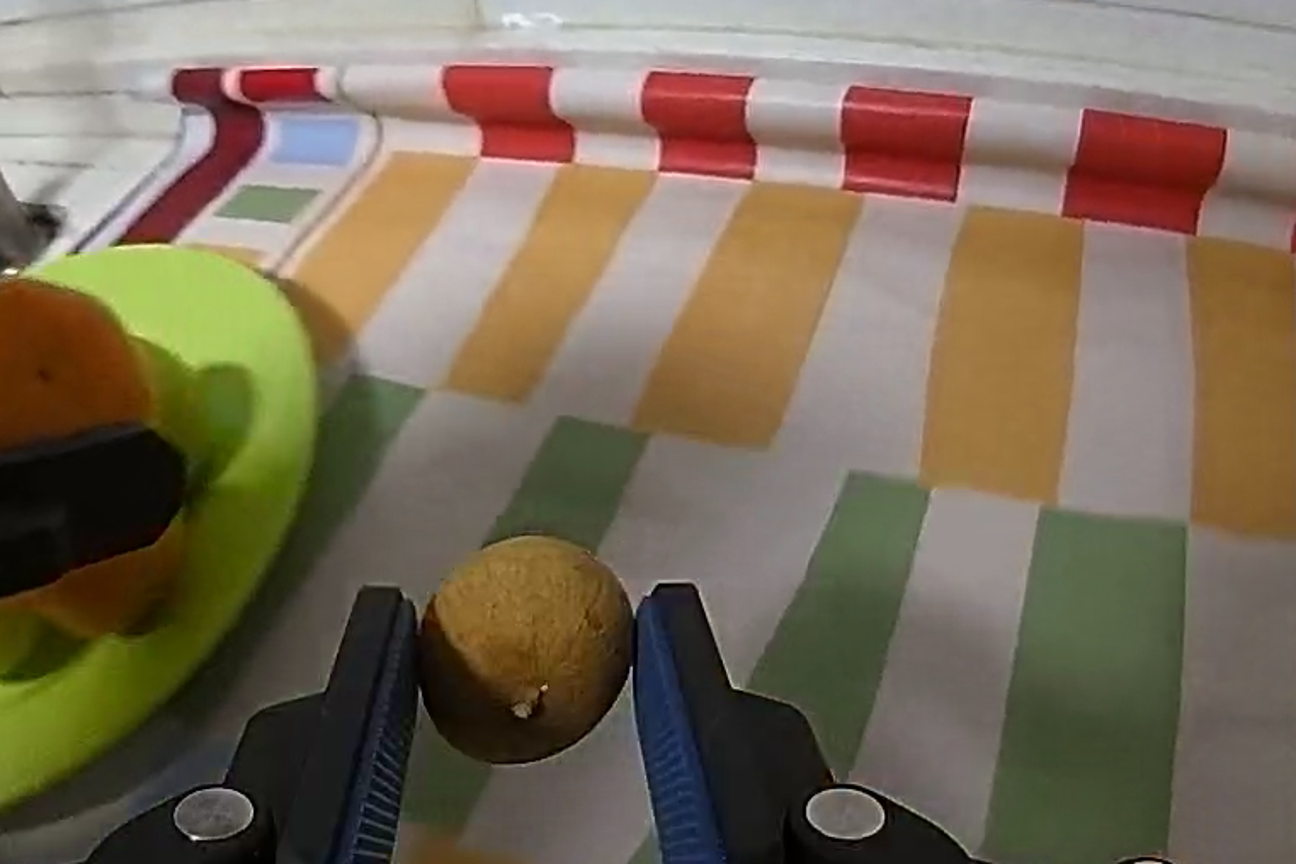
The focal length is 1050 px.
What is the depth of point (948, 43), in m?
0.294
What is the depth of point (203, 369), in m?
0.310
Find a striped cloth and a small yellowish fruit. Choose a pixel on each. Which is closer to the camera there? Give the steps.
Striped cloth: pixel (1189, 492), depth ≈ 21.2 cm
Small yellowish fruit: pixel (526, 648), depth ≈ 11.0 cm
Depths: 11.0 < 21.2
Answer: small yellowish fruit
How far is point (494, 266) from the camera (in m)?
0.335
